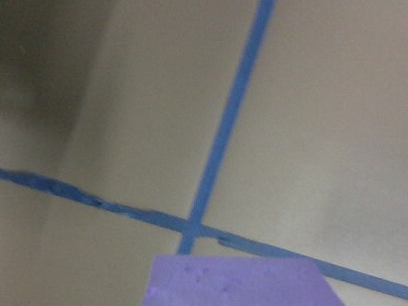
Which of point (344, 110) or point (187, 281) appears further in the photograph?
point (344, 110)

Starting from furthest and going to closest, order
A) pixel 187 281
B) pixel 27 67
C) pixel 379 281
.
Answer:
1. pixel 379 281
2. pixel 27 67
3. pixel 187 281

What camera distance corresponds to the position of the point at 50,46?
29.1 centimetres

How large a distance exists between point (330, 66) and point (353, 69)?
0.02 meters

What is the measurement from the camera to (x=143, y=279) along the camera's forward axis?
1.012 ft

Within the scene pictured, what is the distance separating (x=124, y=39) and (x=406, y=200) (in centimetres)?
22.3

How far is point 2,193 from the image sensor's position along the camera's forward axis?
294 mm

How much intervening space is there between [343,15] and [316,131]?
0.257 ft

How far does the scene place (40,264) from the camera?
0.30m

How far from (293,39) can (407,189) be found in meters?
0.13

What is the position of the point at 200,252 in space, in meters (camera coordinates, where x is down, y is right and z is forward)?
(0.069, -0.002, 0.312)

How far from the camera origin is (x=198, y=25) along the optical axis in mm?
300

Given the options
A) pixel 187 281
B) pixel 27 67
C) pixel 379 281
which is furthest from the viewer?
pixel 379 281

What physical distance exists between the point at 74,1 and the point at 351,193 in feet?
0.73

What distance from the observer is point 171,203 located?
1.009ft

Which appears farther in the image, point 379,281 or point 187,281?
point 379,281

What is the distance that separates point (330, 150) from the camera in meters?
0.32

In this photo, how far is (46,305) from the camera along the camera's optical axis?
30.3 centimetres

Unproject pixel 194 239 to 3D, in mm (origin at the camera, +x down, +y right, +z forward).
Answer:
(59, -6, 311)

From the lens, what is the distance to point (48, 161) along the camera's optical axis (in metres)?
0.30

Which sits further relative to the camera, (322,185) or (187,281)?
(322,185)

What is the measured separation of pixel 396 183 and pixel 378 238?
42mm

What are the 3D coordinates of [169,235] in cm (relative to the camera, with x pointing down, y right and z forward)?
(5.6, -2.3, 30.9)
